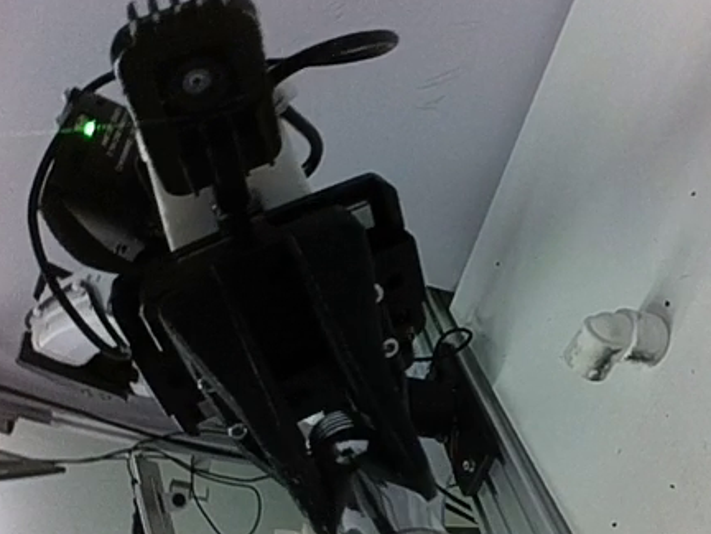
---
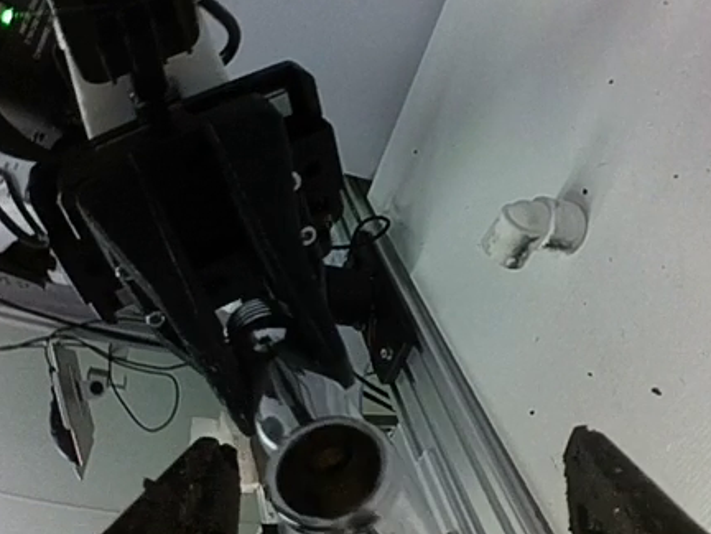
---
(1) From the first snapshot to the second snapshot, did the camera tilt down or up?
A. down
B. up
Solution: A. down
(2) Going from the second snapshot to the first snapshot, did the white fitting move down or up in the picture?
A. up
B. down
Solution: B. down
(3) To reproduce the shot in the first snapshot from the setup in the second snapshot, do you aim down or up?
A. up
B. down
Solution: A. up
